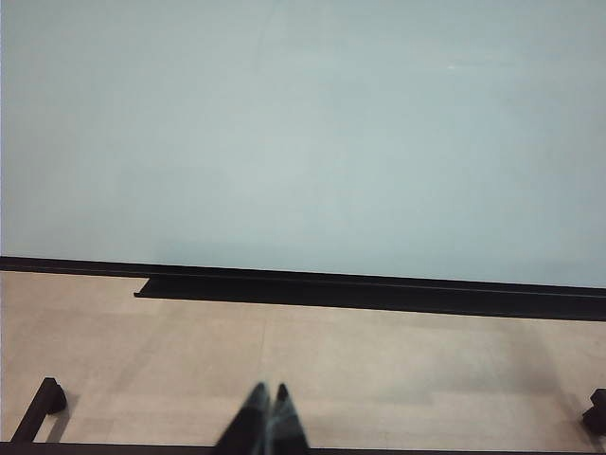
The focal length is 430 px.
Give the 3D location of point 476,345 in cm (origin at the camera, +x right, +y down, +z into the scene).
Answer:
(23.1, 16.3, 60.2)

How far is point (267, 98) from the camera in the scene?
562 millimetres

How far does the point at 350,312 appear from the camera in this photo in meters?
0.643

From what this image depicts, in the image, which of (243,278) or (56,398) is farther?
(243,278)

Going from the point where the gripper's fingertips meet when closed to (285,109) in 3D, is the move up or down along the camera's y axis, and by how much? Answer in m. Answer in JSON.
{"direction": "up", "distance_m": 0.196}

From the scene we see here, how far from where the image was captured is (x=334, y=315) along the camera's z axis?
636 millimetres

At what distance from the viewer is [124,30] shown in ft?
1.720

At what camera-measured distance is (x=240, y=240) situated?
0.684m

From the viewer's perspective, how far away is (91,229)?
0.680 meters

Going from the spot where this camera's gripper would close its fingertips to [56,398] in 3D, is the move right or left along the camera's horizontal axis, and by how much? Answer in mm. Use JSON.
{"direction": "left", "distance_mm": 279}

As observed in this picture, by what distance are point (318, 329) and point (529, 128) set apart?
0.397m

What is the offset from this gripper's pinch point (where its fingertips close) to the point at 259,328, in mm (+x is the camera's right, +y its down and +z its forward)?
(-63, 104, 515)

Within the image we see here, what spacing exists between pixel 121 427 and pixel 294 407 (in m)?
0.195

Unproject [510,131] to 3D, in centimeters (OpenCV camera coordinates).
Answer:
(26.8, -13.1, 58.0)

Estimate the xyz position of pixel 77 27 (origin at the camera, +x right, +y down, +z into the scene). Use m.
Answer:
(-0.284, -0.245, 0.523)

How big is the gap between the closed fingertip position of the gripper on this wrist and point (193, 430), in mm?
452

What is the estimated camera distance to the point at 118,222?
2.203 feet

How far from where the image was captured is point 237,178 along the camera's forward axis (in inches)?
24.62

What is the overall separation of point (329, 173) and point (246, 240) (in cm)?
17.4

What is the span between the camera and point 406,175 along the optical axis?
61.8 centimetres

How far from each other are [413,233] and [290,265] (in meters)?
0.205

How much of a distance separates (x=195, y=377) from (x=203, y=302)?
130 millimetres

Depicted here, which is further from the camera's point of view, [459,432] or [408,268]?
[408,268]

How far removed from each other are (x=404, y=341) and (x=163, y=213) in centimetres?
40.5
